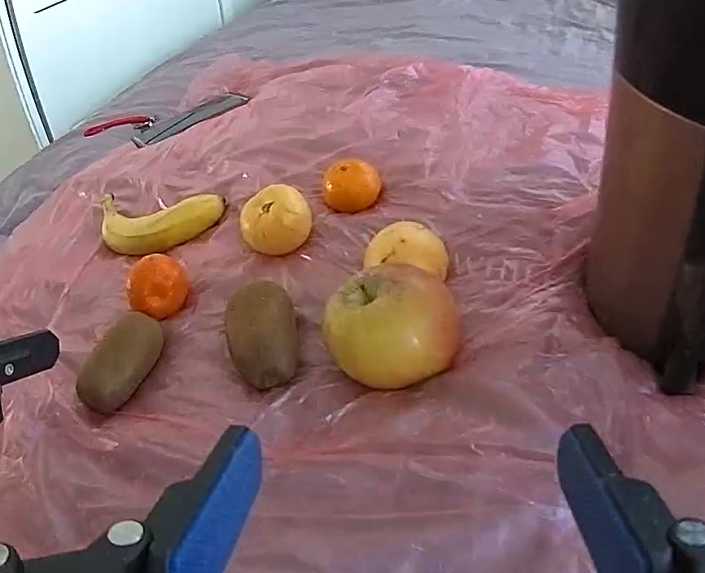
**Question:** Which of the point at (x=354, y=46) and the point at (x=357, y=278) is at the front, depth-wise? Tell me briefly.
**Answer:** The point at (x=357, y=278), I think.

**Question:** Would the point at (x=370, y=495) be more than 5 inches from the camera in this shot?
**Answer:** yes

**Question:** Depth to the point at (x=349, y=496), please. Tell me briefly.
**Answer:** I'd estimate 8.2 inches.

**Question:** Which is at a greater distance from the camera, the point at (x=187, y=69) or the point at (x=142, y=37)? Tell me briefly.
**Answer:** The point at (x=142, y=37) is farther.

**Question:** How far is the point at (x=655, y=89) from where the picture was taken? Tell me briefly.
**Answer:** 6.8 inches, roughly.

